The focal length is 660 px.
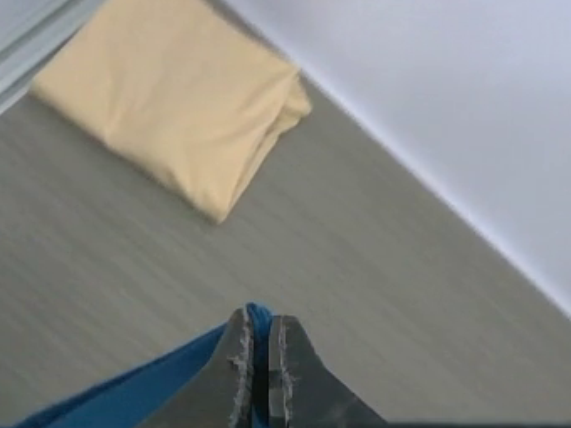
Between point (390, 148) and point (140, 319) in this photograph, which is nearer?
point (140, 319)

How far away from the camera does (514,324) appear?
0.80 m

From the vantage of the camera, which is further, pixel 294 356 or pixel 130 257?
pixel 130 257

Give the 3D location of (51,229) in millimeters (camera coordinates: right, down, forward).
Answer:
(-199, 13, 559)

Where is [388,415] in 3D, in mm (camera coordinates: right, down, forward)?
(104, 202, 652)

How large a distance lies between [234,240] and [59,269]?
0.17 metres

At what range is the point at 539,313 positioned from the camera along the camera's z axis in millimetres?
832

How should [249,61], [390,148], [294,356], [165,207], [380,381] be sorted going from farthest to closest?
[390,148] > [249,61] > [380,381] > [165,207] > [294,356]

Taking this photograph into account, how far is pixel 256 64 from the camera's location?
28.06 inches

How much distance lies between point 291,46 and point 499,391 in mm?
470

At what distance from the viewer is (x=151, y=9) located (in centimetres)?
68.6

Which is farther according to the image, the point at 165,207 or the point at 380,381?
the point at 380,381

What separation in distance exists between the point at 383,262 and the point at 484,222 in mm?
181

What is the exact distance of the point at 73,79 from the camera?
0.60 m

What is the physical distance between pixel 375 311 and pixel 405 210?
0.15 meters

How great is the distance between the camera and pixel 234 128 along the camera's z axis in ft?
2.17

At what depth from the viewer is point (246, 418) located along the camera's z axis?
0.295 ft

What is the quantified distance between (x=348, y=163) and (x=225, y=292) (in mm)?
240

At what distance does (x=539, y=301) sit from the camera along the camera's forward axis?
2.762ft

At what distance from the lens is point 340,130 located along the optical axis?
787 mm

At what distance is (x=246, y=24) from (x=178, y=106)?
0.629 feet

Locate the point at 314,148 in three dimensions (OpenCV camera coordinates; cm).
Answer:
(3.3, -7.4, 75.4)

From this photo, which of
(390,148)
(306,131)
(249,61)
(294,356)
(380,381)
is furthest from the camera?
(390,148)
